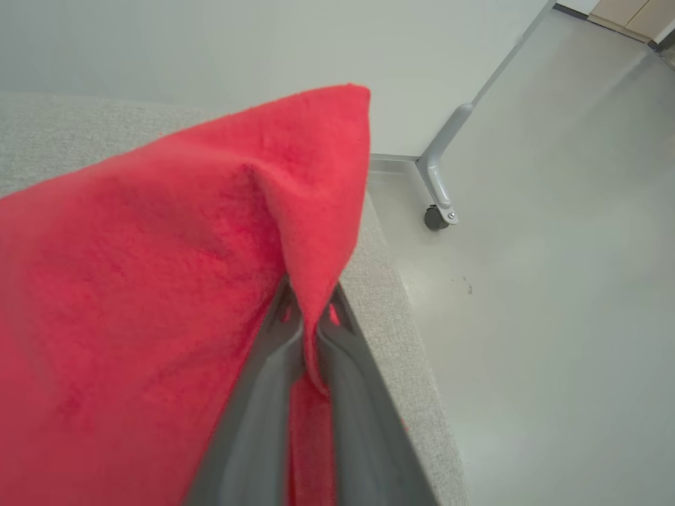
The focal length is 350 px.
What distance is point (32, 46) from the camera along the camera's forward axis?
0.43m

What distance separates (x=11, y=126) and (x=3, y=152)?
32 millimetres

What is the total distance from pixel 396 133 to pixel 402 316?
0.63 metres

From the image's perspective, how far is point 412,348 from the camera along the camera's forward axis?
0.26 metres

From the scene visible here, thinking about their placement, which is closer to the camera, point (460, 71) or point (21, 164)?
point (21, 164)

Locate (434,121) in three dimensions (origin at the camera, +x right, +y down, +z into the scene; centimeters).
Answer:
(21.6, -29.5, 80.3)

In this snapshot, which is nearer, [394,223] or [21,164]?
[21,164]

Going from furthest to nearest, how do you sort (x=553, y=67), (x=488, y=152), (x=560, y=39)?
(x=560, y=39)
(x=553, y=67)
(x=488, y=152)

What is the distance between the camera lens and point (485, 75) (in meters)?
0.72

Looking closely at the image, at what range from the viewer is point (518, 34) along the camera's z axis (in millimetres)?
653

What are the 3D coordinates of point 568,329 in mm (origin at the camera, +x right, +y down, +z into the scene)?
(526, 177, 847)

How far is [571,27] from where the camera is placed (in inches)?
93.34

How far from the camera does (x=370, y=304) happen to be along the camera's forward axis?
258 millimetres

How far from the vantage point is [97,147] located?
24.2 centimetres

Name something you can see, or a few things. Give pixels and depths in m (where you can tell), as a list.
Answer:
- garment (93, 281)
- wheeled metal leg (437, 204): 0.902 m

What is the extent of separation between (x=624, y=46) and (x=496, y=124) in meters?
2.18

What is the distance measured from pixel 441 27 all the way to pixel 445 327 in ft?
1.83

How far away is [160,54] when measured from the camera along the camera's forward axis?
19.67 inches
